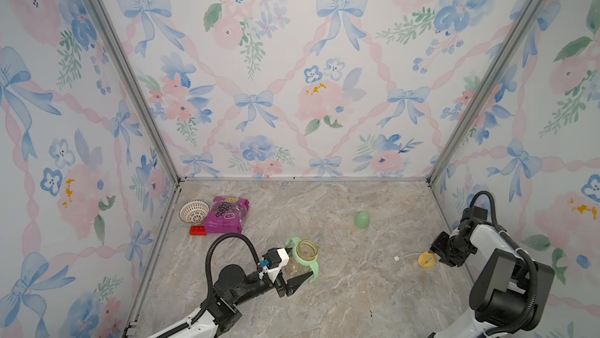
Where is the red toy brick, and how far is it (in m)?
(193, 230), 1.032 m
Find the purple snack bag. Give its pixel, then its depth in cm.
(226, 215), 101.9 cm
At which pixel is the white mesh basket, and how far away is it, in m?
(194, 212), 1.093 m
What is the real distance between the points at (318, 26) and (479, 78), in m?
0.580
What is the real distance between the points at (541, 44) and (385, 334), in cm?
93.9
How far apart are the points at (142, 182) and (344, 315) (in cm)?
86.9
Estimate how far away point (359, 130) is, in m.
1.079
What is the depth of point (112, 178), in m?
0.840
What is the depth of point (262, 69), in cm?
90.3
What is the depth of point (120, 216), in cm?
88.6
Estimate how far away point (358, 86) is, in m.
0.949
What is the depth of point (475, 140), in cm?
100.0
